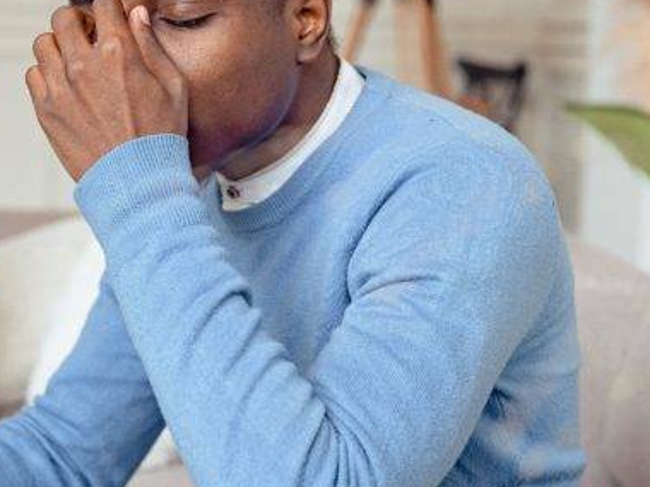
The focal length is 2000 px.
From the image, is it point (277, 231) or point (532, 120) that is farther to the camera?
point (532, 120)

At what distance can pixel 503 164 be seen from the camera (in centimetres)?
134

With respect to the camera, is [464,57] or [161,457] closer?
[161,457]

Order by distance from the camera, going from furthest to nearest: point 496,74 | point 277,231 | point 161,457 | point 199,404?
point 496,74, point 161,457, point 277,231, point 199,404

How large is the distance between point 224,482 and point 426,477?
0.43 ft

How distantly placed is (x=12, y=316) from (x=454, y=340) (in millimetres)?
1674

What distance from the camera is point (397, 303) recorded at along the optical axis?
1.26 metres

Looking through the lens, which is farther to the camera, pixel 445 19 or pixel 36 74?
pixel 445 19

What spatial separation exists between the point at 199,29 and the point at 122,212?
18cm

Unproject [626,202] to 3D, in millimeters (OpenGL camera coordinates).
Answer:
(620, 84, -4091)

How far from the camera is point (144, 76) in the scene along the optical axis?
133 centimetres

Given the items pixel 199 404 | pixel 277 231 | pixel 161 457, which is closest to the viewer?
pixel 199 404

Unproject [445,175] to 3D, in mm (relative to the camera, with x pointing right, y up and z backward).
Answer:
(80, 46, -1329)

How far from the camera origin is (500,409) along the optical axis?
4.62 feet

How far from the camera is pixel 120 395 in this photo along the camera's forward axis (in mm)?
1604

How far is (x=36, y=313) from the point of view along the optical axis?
9.30ft

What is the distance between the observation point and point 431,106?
1439 mm

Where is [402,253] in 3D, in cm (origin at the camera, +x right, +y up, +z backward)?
(5, -1, -129)

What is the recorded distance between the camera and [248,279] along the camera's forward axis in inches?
58.5

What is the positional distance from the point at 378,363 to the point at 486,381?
8 centimetres

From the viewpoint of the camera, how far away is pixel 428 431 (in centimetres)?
123

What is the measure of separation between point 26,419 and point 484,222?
19.5 inches

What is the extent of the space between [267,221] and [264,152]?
0.05m
